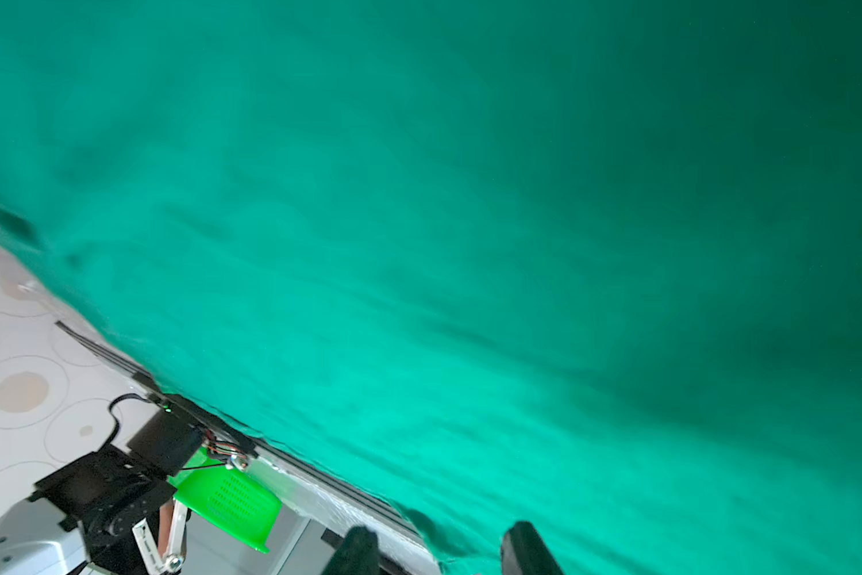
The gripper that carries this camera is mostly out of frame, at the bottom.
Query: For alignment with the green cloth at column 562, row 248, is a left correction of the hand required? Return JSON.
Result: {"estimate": false}
